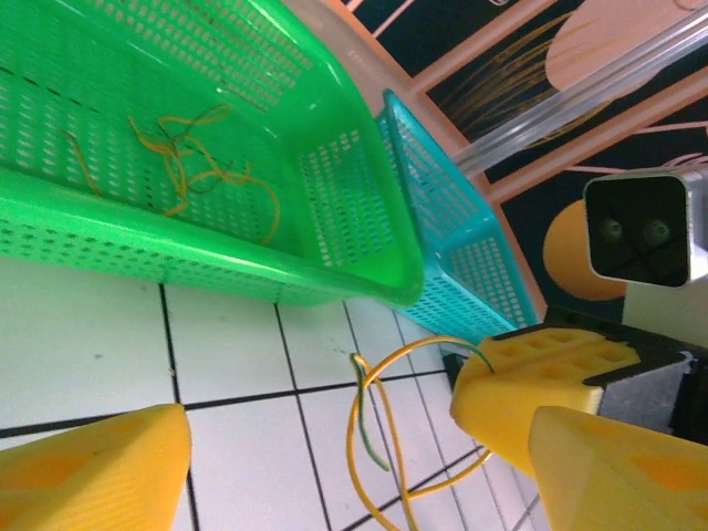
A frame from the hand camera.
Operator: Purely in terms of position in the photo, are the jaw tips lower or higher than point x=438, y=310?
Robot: Lower
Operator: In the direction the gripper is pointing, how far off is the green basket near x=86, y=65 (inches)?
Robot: Roughly 9.9 inches
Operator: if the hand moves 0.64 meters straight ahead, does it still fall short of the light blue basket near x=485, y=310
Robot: Nope
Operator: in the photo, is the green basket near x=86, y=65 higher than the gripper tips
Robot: Yep
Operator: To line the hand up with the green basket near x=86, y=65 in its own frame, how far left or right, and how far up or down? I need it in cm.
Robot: 18.1 centimeters to the left / 6.5 centimeters up
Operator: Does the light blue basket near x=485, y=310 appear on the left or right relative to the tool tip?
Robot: Right
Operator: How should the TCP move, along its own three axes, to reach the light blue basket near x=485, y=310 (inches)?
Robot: 5.3 inches to the right / 6.7 inches down / 12.6 inches forward
